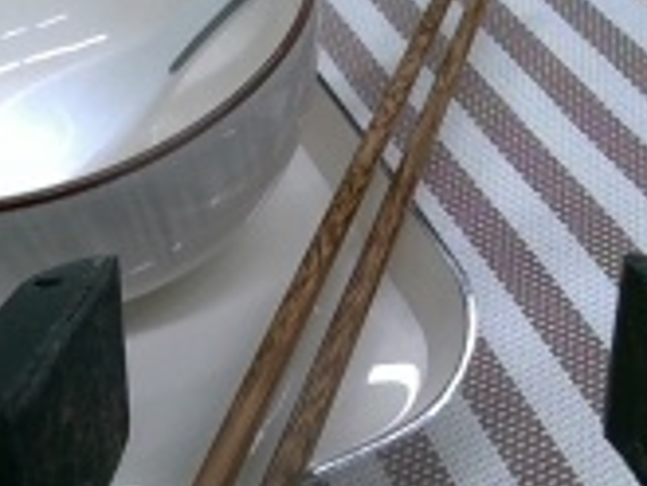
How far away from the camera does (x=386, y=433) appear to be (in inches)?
6.28

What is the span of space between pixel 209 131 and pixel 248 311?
66 millimetres

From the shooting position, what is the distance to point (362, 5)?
0.266 m

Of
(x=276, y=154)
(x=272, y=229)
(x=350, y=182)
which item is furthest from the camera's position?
(x=272, y=229)

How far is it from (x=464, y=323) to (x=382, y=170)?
1.76 inches

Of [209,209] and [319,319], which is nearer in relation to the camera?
[209,209]

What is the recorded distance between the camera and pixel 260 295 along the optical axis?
19.8 centimetres

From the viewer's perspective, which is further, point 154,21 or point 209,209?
point 154,21

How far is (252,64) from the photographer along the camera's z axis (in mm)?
176

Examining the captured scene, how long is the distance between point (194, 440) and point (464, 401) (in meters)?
0.058

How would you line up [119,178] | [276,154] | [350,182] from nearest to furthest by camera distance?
[119,178], [276,154], [350,182]

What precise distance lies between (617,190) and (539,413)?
67mm

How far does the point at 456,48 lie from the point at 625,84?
0.049 m

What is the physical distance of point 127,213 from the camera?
13.8cm

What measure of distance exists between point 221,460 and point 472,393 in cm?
6.0

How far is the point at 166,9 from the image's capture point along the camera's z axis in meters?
0.206

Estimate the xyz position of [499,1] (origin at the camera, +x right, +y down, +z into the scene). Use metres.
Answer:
(0.053, -0.073, 0.264)

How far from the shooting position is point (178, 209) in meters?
0.144

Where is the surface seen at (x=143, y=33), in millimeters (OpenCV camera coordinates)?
(-44, -51, 208)

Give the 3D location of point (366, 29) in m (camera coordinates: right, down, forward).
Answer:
(0.013, -0.064, 0.259)

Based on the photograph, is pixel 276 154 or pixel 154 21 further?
pixel 154 21

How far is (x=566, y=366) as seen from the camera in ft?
0.611

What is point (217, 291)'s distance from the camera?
199mm
